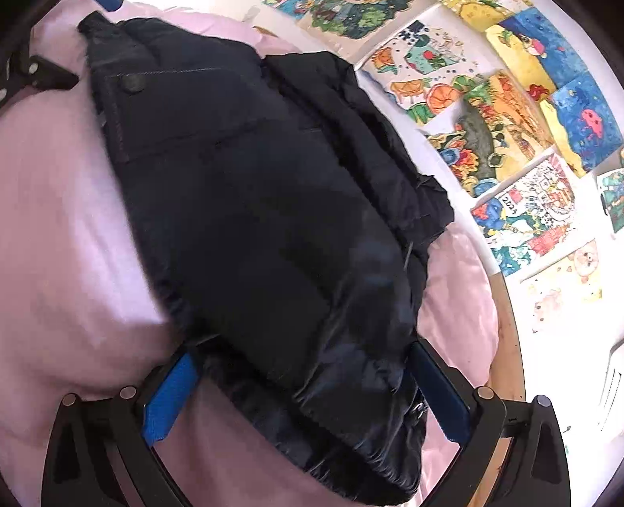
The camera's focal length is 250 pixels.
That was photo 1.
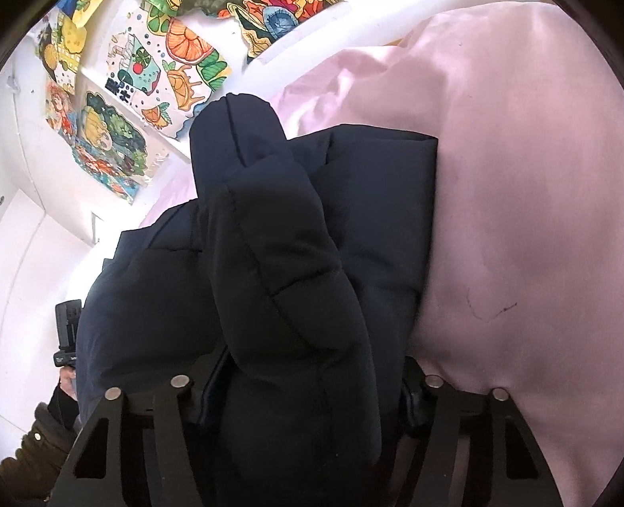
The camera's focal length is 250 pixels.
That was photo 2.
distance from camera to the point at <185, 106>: 38 centimeters.
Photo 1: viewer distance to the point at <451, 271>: 39 centimeters.
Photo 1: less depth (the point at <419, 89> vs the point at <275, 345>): The point at <275, 345>.
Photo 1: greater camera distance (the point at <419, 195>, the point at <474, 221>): The point at <474, 221>.
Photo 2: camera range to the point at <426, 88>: 10 centimeters.
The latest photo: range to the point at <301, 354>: 7 centimeters.
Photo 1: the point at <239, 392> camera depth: 7 centimeters.
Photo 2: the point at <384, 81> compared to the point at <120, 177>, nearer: The point at <384, 81>.
